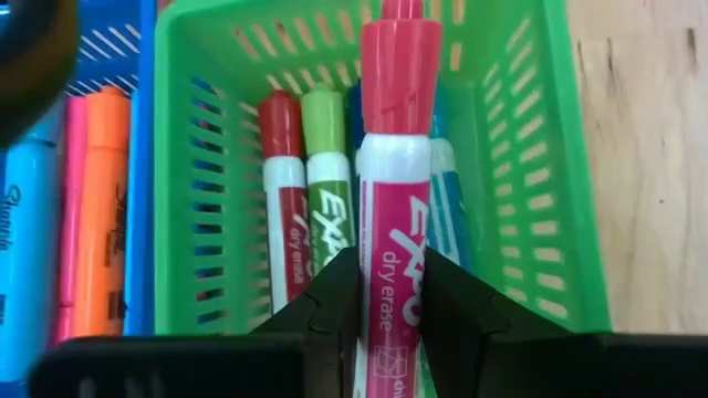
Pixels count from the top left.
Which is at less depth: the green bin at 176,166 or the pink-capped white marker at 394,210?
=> Pretty sure it's the pink-capped white marker.
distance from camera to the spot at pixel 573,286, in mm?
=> Depth: 83 mm.
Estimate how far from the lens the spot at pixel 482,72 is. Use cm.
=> Its depth is about 12.9 cm.
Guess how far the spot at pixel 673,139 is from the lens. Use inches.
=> About 5.0 in from the camera.
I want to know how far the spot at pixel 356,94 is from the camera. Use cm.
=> Roughly 13.7 cm.
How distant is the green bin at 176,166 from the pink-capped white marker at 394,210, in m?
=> It's about 0.068 m.
